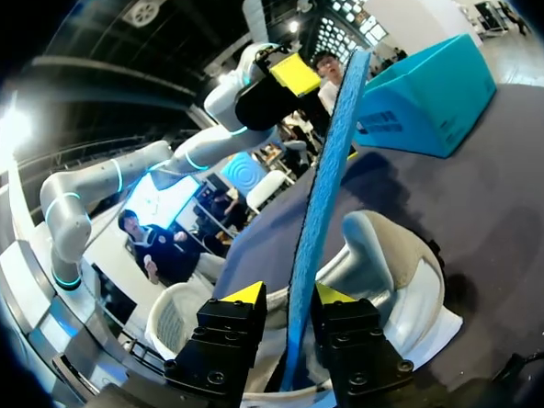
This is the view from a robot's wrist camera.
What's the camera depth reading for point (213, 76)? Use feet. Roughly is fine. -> 17ft
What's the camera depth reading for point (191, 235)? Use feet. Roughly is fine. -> 10ft
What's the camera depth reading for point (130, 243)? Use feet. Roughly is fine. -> 8ft
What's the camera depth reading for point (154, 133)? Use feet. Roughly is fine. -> 17ft
